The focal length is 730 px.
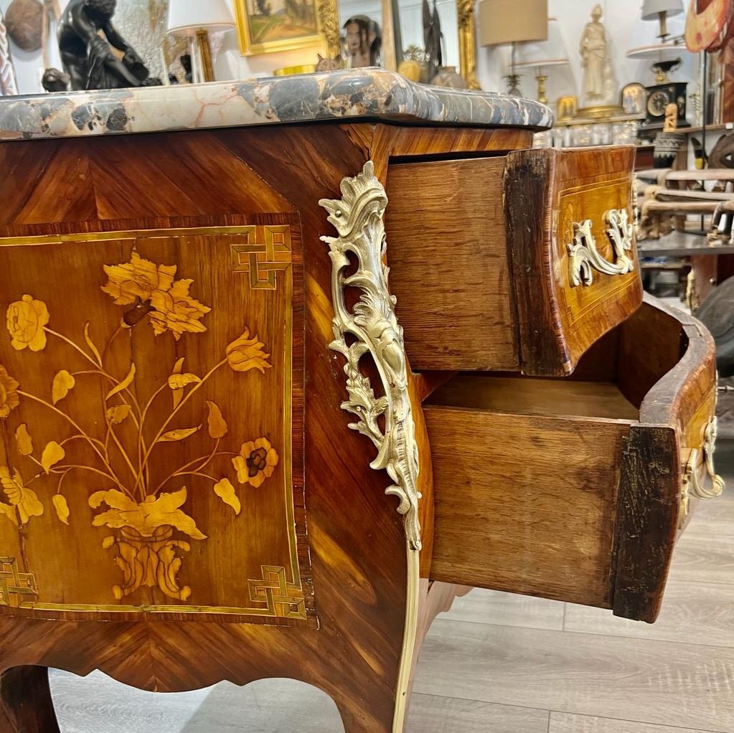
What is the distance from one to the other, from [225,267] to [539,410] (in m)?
0.51

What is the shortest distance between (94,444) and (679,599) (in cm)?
100

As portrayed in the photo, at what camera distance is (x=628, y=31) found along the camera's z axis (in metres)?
3.61

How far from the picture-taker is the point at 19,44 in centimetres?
317

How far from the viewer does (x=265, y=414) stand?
22.6 inches

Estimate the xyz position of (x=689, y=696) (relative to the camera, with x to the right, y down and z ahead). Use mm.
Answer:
(426, 436, 969)

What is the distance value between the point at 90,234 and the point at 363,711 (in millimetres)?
463

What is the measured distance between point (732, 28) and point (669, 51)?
2.49 ft

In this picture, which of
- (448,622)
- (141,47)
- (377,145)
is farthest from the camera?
(141,47)

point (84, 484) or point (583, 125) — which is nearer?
point (84, 484)

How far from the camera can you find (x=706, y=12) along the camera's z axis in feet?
9.06

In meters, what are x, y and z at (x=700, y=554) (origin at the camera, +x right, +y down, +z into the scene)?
(0.61, 0.35, 1.35)

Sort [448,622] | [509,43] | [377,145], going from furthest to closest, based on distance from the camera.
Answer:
[509,43] → [448,622] → [377,145]

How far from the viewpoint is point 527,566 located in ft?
2.06

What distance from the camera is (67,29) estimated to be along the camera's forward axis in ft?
3.84

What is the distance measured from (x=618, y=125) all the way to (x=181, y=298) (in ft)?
10.8

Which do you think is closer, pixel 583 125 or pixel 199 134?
pixel 199 134

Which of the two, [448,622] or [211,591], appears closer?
[211,591]

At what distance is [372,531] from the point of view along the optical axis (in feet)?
1.95

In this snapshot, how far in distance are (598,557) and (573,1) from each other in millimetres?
3729

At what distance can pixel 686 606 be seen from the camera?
1188 mm

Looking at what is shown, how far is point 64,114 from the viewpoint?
0.51 meters

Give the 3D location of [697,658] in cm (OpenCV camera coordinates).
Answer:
(47, 42, 105)
